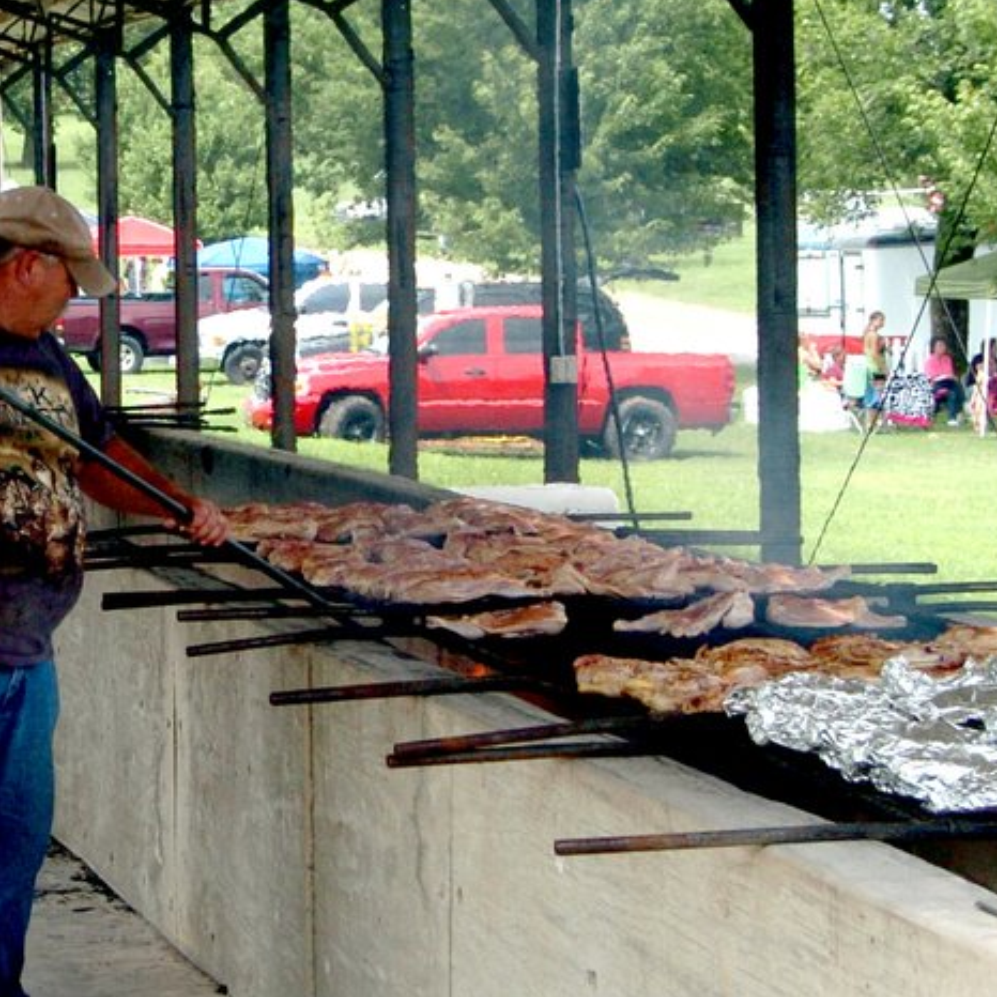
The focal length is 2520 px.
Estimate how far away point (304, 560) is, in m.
7.527
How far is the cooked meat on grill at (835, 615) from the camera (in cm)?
616.0
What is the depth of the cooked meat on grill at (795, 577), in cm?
677.3
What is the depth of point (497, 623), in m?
5.992
